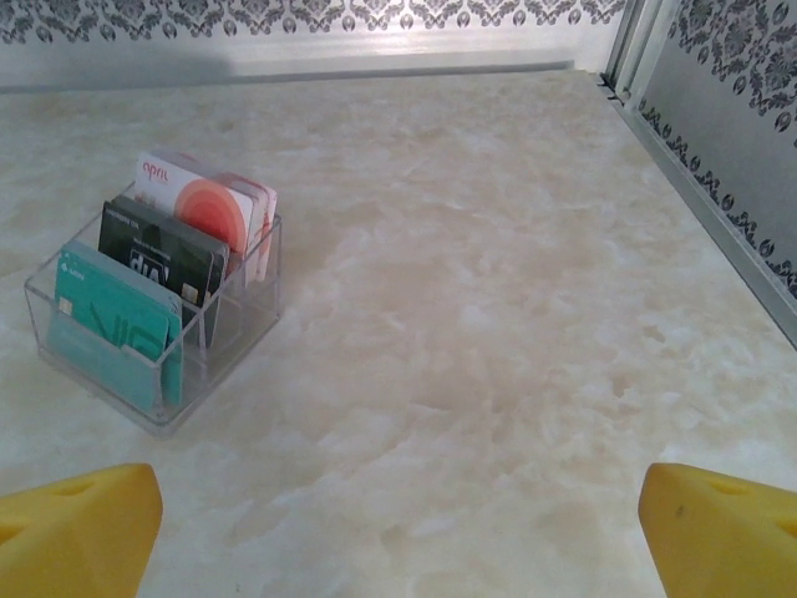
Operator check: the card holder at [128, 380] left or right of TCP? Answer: left
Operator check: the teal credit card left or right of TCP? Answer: left
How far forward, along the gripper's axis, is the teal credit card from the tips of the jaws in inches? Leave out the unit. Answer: 6.1
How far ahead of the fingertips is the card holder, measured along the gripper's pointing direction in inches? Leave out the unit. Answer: 5.3
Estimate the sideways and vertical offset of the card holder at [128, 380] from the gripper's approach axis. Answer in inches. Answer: 5.3 to the left and 2.7 down
